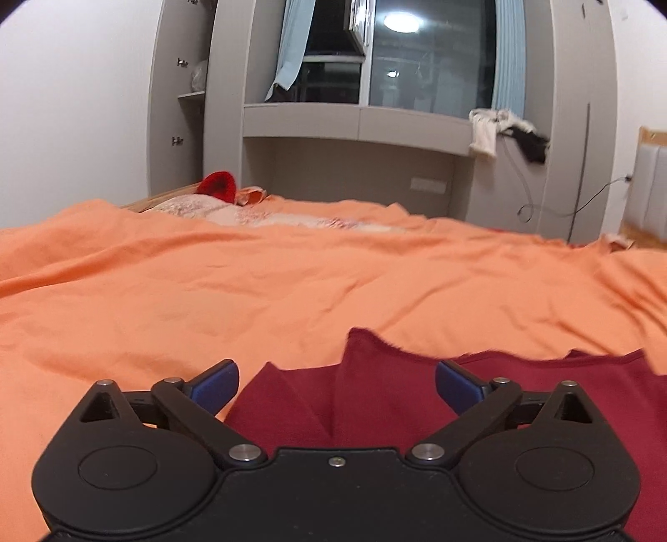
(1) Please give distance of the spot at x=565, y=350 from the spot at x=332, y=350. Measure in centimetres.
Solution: It's about 28.8 cm.
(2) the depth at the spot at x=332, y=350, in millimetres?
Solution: Roughly 302 mm from the viewpoint.
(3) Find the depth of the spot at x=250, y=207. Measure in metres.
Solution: Roughly 1.161 m from the viewpoint.
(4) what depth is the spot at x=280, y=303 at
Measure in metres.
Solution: That's 0.378 m.
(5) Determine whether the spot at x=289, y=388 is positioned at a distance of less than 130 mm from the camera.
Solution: No.
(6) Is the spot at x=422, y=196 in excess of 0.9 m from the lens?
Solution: Yes.
